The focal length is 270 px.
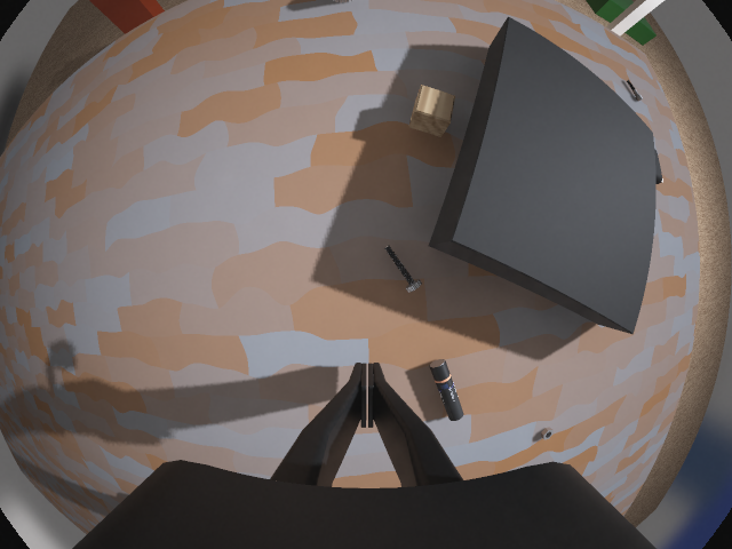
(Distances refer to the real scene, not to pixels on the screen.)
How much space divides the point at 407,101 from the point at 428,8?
116 mm

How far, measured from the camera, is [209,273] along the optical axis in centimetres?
15.3

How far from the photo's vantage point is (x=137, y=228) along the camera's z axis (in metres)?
0.149

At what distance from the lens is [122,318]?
15.2cm

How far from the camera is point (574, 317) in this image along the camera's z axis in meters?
0.160

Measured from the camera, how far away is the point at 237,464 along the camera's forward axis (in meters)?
0.160

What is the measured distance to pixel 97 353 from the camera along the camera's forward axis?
0.153 metres

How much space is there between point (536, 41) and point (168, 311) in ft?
1.050

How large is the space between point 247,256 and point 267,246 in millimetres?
14

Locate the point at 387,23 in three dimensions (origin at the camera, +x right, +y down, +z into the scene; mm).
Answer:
(17, -196, 146)

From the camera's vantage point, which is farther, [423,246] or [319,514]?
[423,246]

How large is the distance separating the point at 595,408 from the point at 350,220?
0.274m

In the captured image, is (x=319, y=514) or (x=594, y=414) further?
(x=594, y=414)

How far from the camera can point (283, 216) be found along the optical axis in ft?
0.499

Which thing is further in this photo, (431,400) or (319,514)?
(431,400)

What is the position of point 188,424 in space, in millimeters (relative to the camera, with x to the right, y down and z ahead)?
(-140, 119, 157)

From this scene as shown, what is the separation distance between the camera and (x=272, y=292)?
0.154 metres
